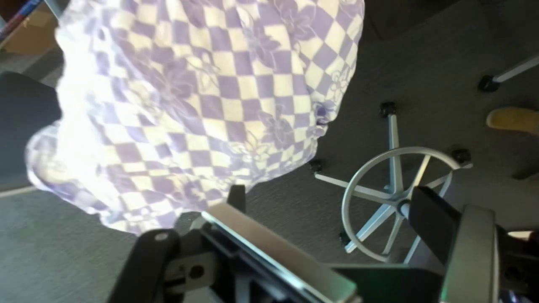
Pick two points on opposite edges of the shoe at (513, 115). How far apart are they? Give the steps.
Actual size ≈ 9.8 cm
Opposite edges: (512, 130), (515, 107)
Size in pixels = √((515 - 512)² + (130 - 107)²) = 23 px
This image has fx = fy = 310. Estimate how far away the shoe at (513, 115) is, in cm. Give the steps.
Distance from the camera = focal length · actual size / size in pixels = 310 · 9.8 / 23 = 132.1 cm
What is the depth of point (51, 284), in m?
1.82
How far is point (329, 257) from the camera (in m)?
1.62
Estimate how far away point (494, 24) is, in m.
1.27
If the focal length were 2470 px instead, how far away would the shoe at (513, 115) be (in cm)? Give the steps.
Distance from the camera = focal length · actual size / size in pixels = 2470 · 9.8 / 23 = 1052.4 cm
